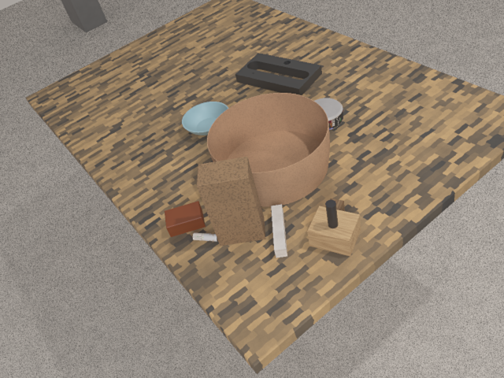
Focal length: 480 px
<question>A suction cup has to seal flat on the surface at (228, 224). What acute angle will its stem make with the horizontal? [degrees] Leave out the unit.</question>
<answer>0</answer>
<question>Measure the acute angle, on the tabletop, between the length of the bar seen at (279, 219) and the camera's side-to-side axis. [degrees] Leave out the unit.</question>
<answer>89</answer>
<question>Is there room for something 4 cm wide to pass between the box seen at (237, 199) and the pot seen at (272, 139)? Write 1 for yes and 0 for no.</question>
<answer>0</answer>
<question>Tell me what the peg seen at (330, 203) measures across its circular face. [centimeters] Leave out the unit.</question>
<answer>2</answer>
